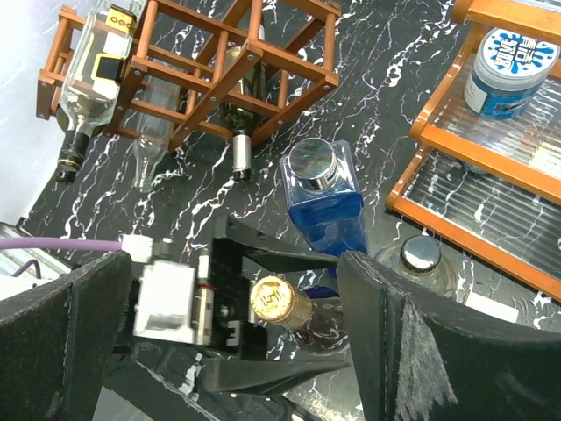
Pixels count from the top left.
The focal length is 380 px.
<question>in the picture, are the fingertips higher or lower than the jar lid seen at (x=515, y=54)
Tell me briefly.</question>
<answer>In the picture, the fingertips appear lower than the jar lid seen at (x=515, y=54).</answer>
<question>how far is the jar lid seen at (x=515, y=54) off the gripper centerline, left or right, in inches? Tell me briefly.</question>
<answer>My estimate is 9.8 in right.</answer>
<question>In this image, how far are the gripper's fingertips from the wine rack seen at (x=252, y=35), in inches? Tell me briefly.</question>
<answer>14.3 in.</answer>
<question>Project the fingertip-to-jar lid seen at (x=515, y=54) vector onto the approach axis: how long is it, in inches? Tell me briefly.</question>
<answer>Around 9.6 in to go.</answer>
